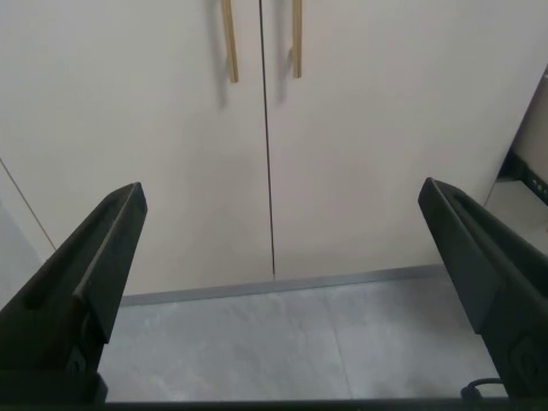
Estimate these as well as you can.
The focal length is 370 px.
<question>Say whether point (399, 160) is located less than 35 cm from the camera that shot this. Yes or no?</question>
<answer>No</answer>
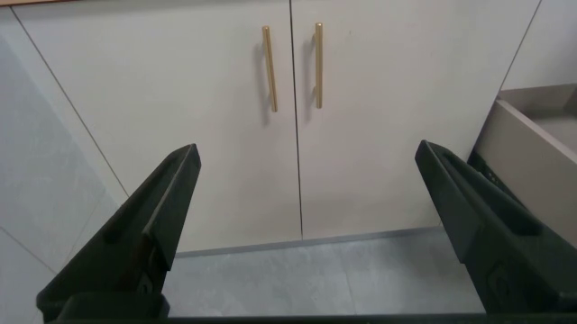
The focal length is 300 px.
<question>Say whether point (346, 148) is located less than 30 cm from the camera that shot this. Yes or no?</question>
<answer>No</answer>
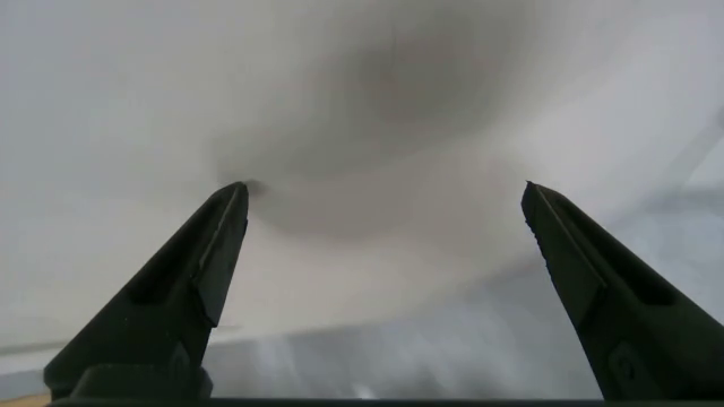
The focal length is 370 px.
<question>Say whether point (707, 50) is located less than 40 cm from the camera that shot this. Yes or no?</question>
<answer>Yes</answer>
